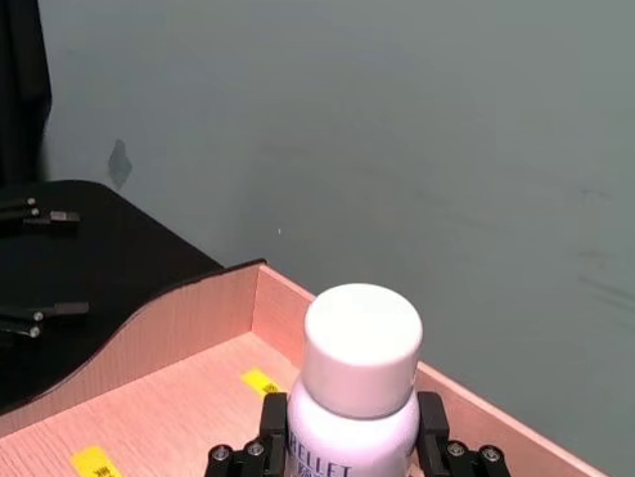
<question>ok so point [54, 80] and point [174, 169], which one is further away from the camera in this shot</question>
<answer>point [54, 80]</answer>
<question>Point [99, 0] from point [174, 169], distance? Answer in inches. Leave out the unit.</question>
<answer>10.0</answer>
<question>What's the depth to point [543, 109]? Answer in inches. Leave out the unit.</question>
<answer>13.3</answer>
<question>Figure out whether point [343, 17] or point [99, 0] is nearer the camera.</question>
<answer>point [343, 17]</answer>
